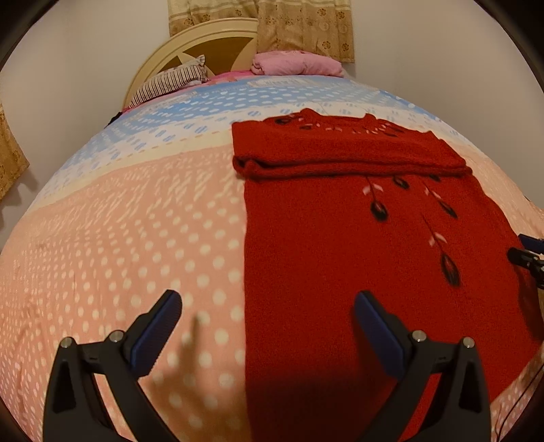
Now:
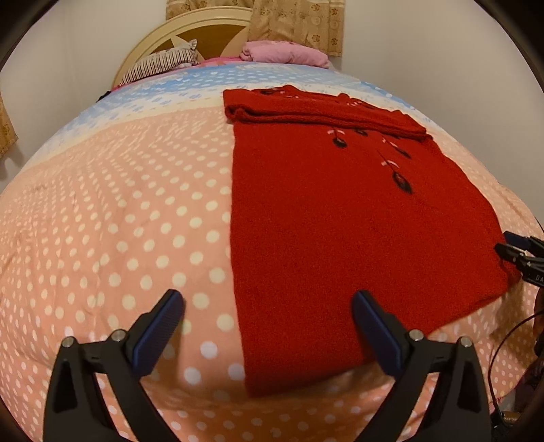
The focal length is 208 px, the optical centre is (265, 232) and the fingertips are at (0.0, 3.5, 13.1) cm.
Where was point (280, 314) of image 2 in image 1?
out of view
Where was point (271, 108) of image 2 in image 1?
[288, 156]
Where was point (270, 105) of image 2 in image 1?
[287, 150]
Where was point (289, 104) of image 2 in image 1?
[312, 146]
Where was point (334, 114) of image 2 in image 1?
[367, 157]
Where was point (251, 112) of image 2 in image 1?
[265, 163]
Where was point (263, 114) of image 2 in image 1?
[279, 166]
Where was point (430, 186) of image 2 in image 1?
[477, 263]
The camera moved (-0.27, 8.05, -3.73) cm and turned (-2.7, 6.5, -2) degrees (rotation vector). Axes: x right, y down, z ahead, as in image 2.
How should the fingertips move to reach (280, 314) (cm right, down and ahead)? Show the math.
In image 1: out of view, so can't triangulate
Depth ~ 10.5 cm
Right of the camera ~ 0.8 cm
Down from the camera ~ 4.4 cm
From the fingertips = (right, down, depth) - fingertips = (0.8, 4.4, 10.5) - (0.0, 3.5, 13.1) = (0.8, 0.9, -2.6) cm
Would the fingertips close on that exact spot? maybe
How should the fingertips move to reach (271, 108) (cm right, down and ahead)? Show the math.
In image 1: (288, 156)
Lens distortion: too large to triangulate
Depth ~ 25.9 cm
Right of the camera ~ 0.8 cm
Down from the camera ~ -17.6 cm
From the fingertips = (right, down, depth) - fingertips = (0.8, -17.6, 25.9) - (0.0, 3.5, 13.1) = (0.8, -21.1, 12.8) cm
Would the fingertips close on that exact spot? no
